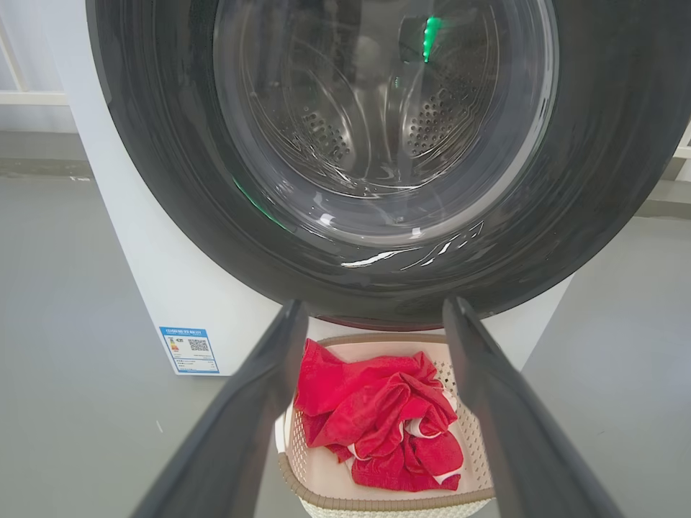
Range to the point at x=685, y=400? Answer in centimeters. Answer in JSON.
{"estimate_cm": 61.1}
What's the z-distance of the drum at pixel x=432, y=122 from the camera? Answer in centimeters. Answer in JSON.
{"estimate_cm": 38.9}
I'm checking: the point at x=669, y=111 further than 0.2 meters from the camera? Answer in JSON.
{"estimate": true}
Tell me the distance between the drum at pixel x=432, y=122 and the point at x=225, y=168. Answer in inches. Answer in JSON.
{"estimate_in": 9.1}
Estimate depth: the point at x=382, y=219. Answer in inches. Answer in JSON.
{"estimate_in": 17.1}
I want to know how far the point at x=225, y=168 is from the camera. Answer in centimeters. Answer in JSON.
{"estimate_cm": 38.4}
